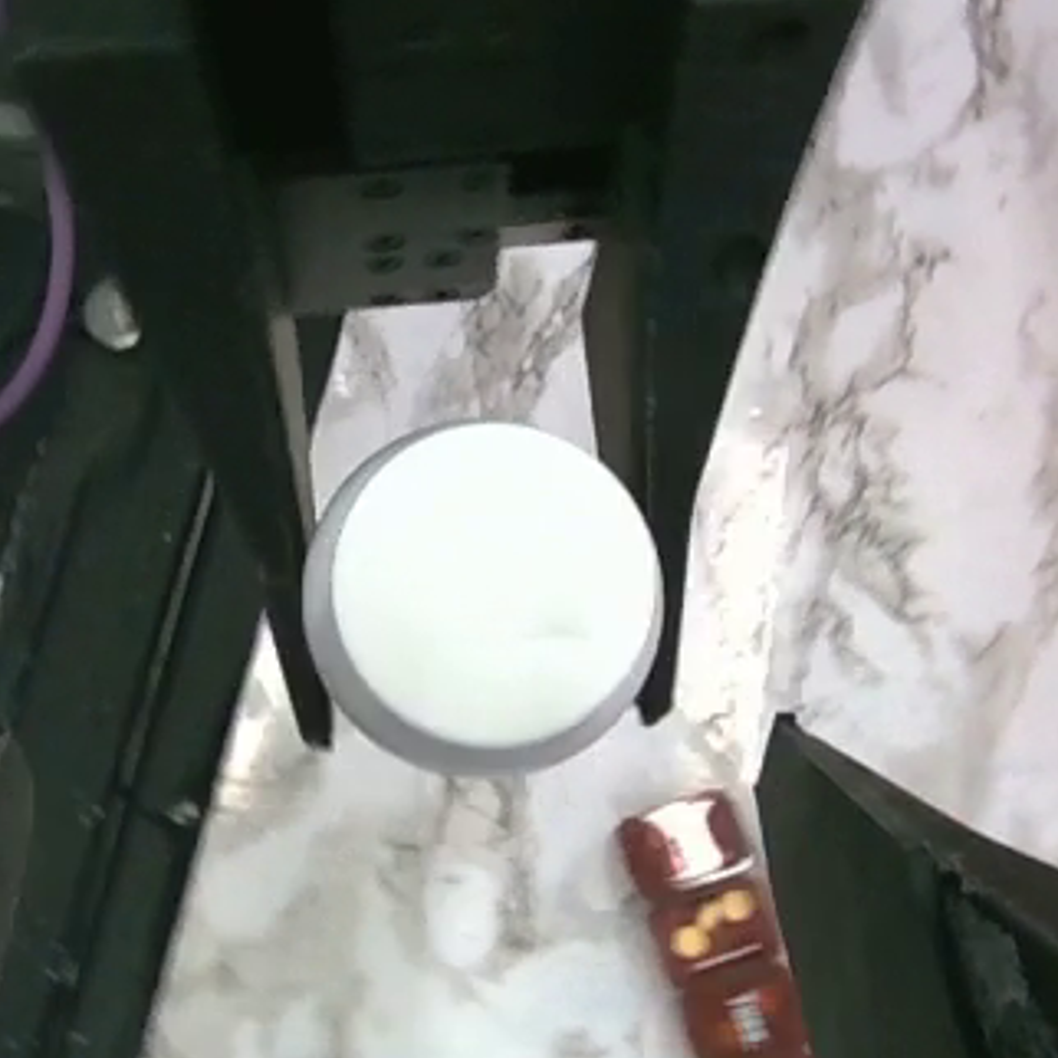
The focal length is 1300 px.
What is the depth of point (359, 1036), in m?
0.427
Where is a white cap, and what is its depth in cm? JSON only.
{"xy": [481, 586], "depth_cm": 15.1}
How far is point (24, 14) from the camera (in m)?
0.138
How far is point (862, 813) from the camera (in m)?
0.116
